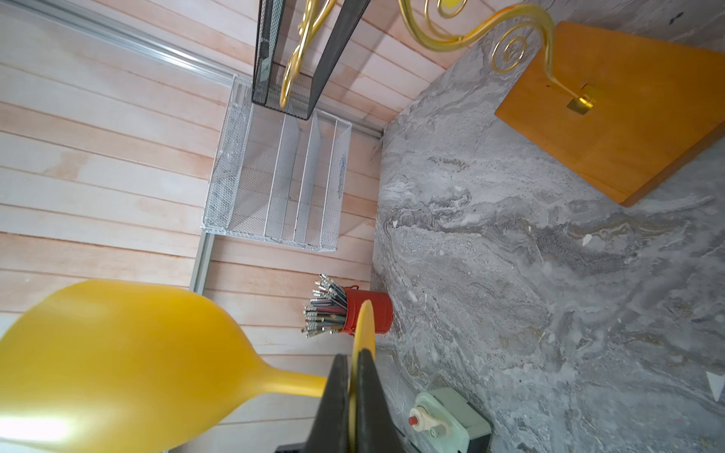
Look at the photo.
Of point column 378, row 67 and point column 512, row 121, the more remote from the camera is point column 378, row 67.
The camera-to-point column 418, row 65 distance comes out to 59.5 cm.
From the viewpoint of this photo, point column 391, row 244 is 64.9 cm away.
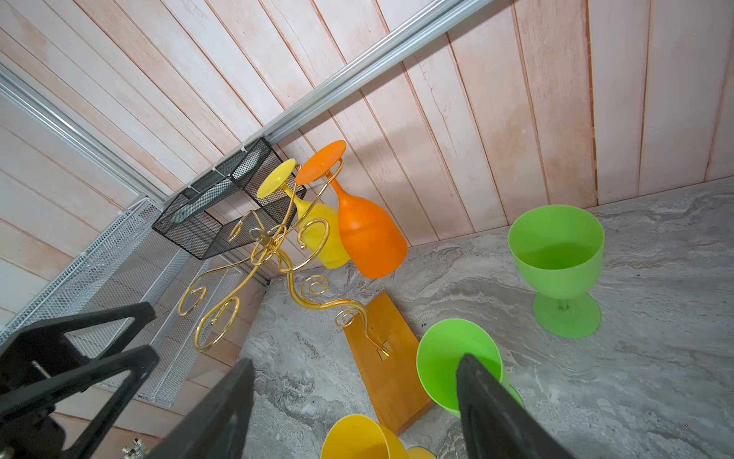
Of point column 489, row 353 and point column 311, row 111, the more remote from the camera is point column 311, row 111.
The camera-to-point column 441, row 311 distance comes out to 48.0 cm.
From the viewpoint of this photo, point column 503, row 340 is 39.3 cm away.
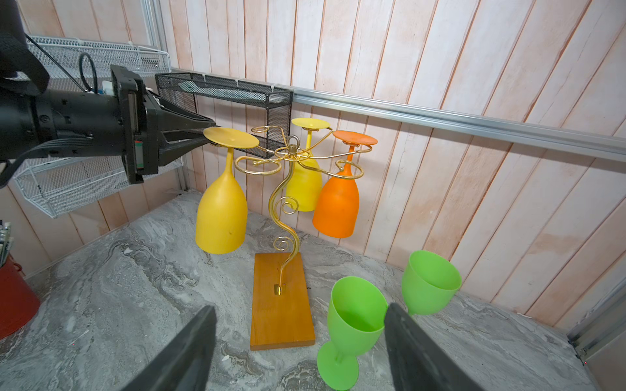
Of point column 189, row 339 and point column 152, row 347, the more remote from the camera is point column 152, row 347.
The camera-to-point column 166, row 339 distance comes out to 41.0 cm.
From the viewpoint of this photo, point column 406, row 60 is 45.9 cm away.
